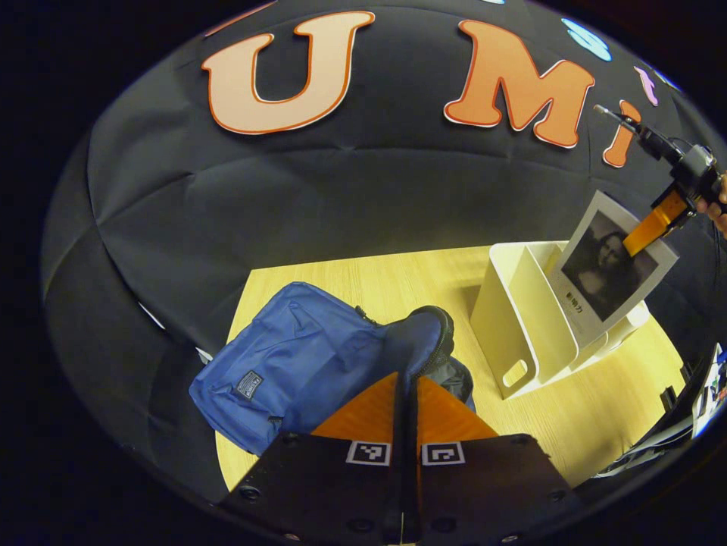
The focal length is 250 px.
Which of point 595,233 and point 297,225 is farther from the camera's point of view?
point 297,225

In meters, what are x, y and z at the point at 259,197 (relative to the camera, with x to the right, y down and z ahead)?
(-0.235, -0.187, 0.479)

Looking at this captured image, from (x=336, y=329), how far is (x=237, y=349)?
171 mm

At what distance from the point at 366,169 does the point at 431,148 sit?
137mm

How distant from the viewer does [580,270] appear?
26.3 cm

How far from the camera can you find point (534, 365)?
0.240 m

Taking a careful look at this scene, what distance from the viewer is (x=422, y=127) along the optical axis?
0.361 metres

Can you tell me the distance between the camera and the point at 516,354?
0.289 m

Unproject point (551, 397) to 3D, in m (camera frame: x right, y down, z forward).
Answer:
(0.349, 0.274, 0.297)

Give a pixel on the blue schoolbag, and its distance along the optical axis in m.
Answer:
(295, 363), 0.334 m

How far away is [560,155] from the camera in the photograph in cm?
37.9

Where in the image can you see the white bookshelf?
[522, 319]

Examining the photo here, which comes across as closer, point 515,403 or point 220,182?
point 515,403

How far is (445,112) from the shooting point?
32.5 cm

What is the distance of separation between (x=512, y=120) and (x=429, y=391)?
0.530 meters

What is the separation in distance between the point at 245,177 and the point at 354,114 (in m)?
0.263

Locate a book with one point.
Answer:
(609, 276)

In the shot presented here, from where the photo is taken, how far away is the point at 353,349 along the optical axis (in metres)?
0.355

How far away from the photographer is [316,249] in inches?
24.65

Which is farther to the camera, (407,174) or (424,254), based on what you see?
(424,254)

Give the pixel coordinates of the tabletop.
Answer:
[583,416]
